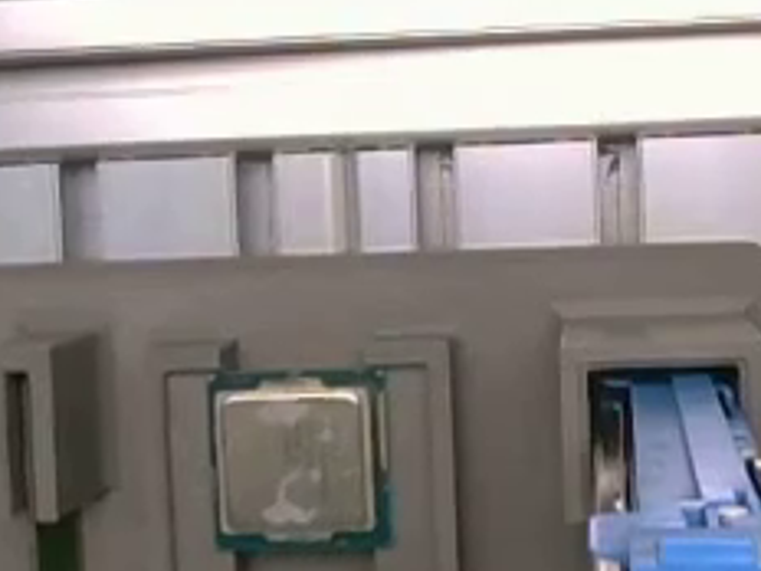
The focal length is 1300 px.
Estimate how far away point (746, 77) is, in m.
0.280
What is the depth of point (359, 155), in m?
0.283
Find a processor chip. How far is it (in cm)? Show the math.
Pixel: (293, 441)
Opposite edges: (296, 376), (301, 547)
Span in pixels = √((301 − 296)² + (547 − 376)²) = 171 px
Real span ≈ 3.6 cm
Depth = focal length × real span ÷ span in pixels = 1300 × 3.6 ÷ 171 = 27.4 cm
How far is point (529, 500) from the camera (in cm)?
27.5
